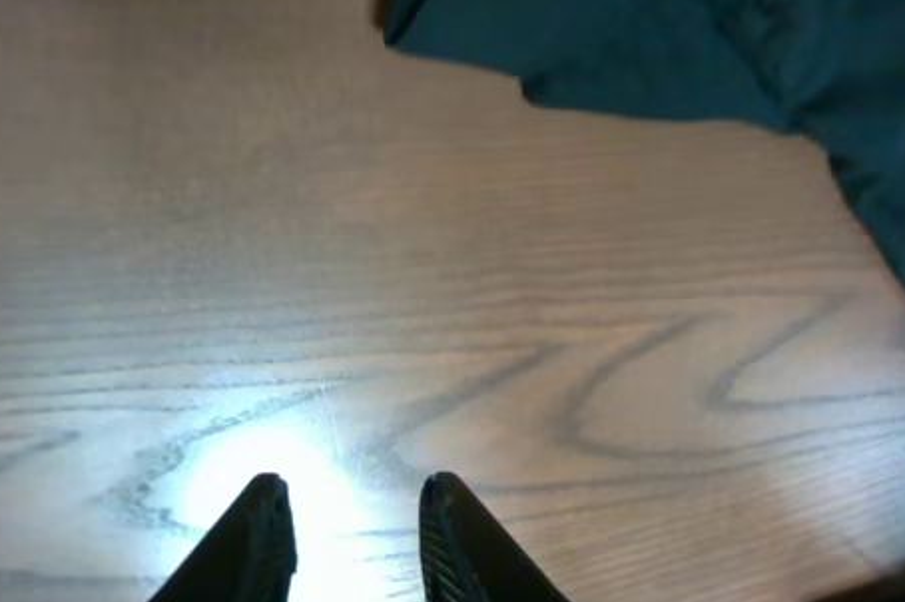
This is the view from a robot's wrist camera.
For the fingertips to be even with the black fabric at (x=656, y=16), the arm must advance 10 in.
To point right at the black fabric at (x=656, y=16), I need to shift 6 in right and 2 in up.
